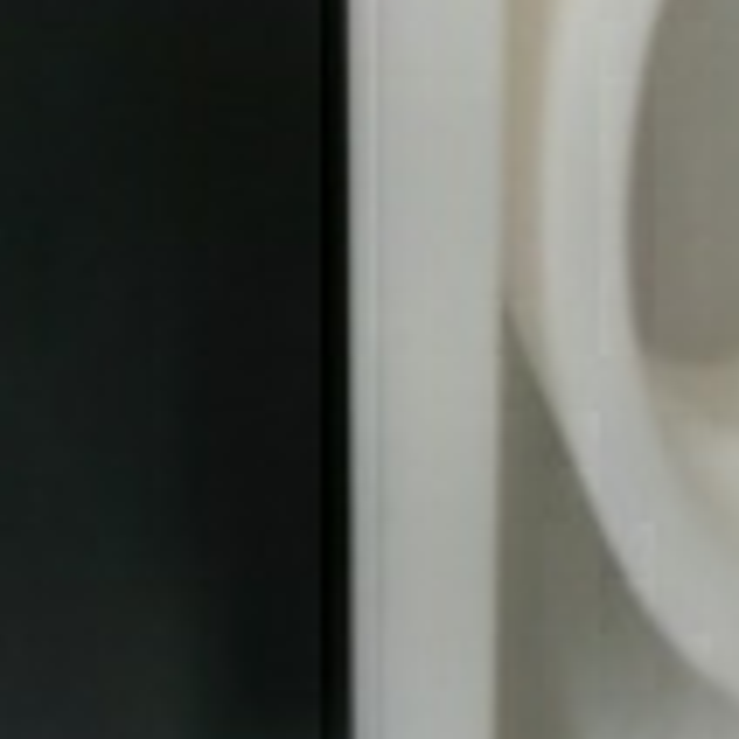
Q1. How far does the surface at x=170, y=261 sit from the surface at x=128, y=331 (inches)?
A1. Approx. 0.2 in

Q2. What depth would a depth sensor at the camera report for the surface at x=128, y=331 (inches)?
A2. Approx. 3.6 in

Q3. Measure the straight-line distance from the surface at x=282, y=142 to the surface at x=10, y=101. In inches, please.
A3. Approx. 0.9 in

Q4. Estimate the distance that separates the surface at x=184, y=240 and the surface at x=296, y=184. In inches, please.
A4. Approx. 0.4 in

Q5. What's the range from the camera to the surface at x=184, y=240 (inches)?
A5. Approx. 3.6 in

